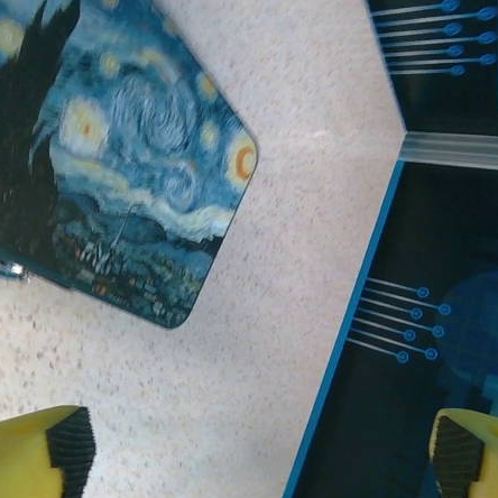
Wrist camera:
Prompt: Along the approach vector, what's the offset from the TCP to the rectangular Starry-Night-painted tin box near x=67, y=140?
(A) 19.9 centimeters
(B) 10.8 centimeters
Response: B

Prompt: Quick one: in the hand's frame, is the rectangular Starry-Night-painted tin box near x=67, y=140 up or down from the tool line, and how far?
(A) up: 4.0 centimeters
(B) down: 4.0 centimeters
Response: A

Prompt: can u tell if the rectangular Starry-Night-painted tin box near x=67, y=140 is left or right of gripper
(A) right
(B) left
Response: B

